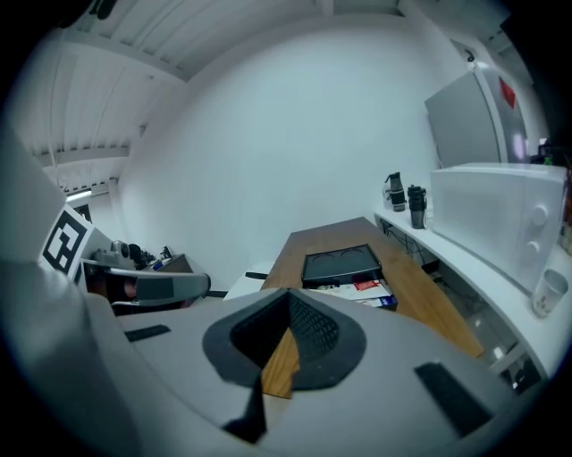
The spot at pixel (x=219, y=135) to the spot at pixel (x=225, y=227), how far?
[A] 87 cm [B] 45 cm
A

Which is the far one, the spot at pixel (x=359, y=174) or the spot at pixel (x=196, y=154)?
[A] the spot at pixel (x=359, y=174) [B] the spot at pixel (x=196, y=154)
B

What distance is the spot at pixel (x=285, y=126) from the camera at?
[A] 40 cm [B] 87 cm [C] 19 cm [D] 189 cm
B

Please tell me the depth of the spot at pixel (x=219, y=135) as seen from the camera.
[A] 49 cm [B] 99 cm
B

